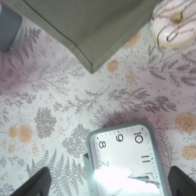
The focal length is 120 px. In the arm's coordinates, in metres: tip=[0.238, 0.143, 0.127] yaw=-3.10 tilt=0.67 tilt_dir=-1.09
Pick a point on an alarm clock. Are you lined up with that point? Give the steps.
Alarm clock: pixel (126, 158)
Spot straight below the gripper: (129, 151)
Gap right in the image ≈ -0.004 m
Gap up in the image ≈ -0.011 m
Image right, in the arm's axes = (cos(yaw), sin(yaw)) = (cos(-3.10), sin(-3.10)) = (-0.999, -0.042)
Image up, in the arm's axes = (-sin(yaw), cos(yaw)) = (0.042, -0.999)
Move = gap right × image right + gap up × image up = -0.004 × (-0.999, -0.042) + (-0.011) × (0.042, -0.999) = (0.004, 0.011) m
Goal = tip + move = (0.238, 0.143) + (0.004, 0.011) = (0.242, 0.154) m
Length of the move = √(0.004² + 0.011²) = 0.012 m
Lined up (within 0.02 m)? 0.012 < 0.02, so yes
